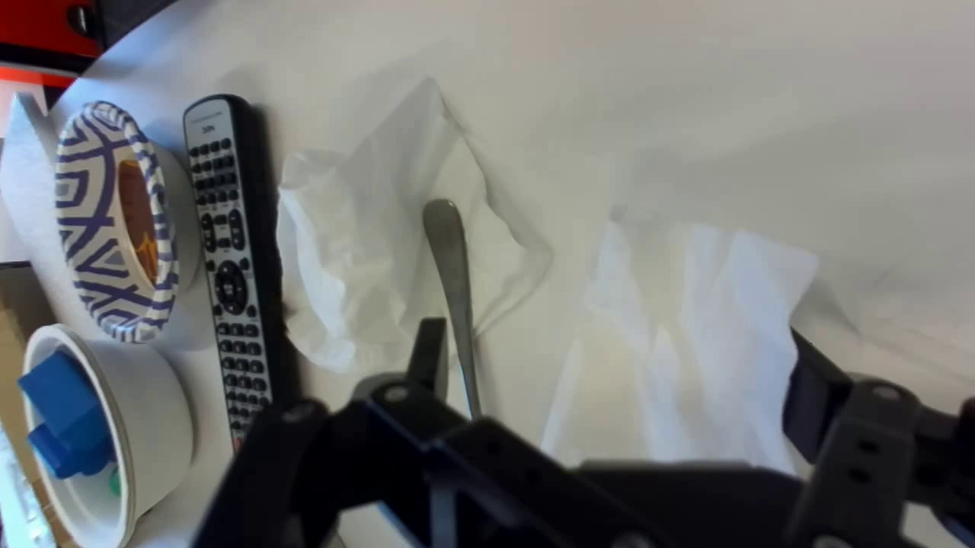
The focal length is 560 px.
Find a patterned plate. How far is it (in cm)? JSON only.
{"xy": [126, 299], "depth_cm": 37.6}
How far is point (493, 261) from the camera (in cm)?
22.1
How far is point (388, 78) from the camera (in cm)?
24.7
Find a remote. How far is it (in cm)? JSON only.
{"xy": [222, 120], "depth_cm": 28.3}
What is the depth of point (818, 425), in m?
0.13
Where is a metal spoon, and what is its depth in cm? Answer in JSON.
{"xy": [442, 215], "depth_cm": 23.4}
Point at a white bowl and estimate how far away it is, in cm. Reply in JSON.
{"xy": [130, 374], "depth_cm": 35.1}
